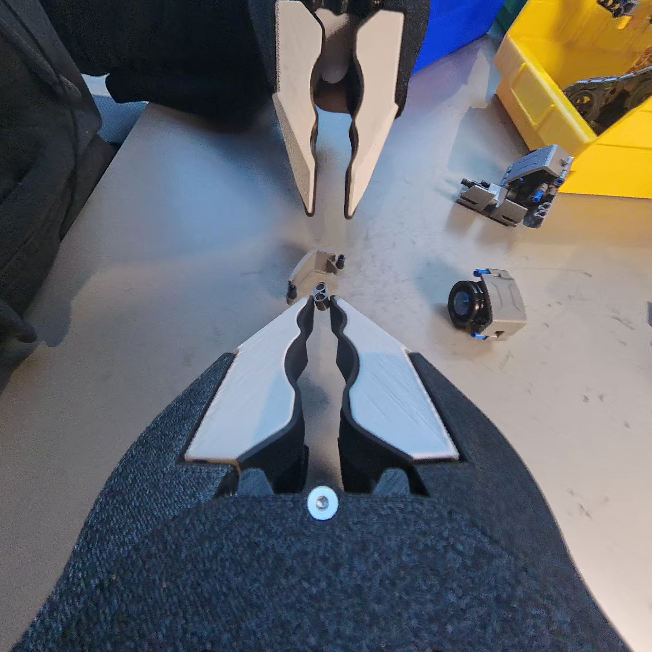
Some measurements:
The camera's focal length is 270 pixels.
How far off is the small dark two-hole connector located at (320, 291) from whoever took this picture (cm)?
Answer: 14.6
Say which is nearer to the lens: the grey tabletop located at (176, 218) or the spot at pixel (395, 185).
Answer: grey tabletop located at (176, 218)
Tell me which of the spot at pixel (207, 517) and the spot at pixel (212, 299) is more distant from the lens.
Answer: spot at pixel (212, 299)
